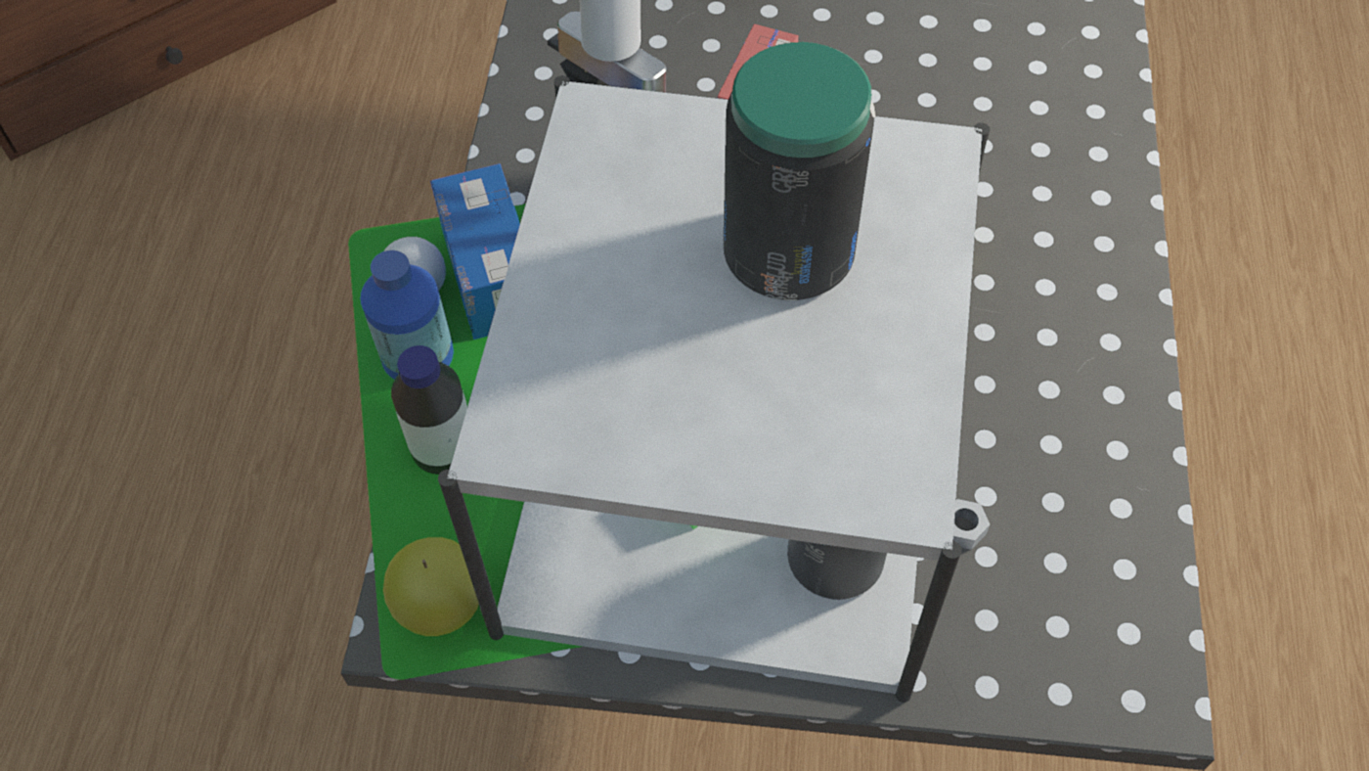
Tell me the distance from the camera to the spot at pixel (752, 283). About 929 mm from the camera.
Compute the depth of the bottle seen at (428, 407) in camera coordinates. Estimated at 1072 mm.
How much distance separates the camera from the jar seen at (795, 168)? Maybe 823 mm.
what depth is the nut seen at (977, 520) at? Close to 1109 mm.
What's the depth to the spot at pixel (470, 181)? I'd estimate 1222 mm.
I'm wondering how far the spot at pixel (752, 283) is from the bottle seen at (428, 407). approx 288 mm
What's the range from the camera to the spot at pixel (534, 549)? I'd estimate 1094 mm.
